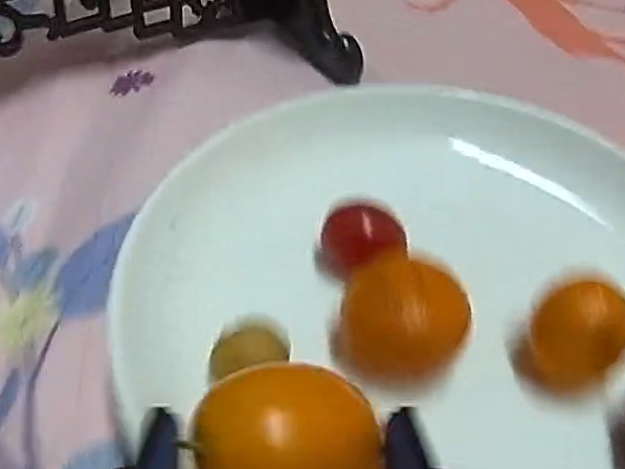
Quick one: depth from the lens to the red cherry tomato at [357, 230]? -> About 23.8 cm.
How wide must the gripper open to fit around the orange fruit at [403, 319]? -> About 4.4 cm.
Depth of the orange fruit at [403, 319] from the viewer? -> About 20.3 cm.
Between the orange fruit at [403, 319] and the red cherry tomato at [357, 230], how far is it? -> About 4.8 cm.
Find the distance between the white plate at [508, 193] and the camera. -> About 29.0 cm.
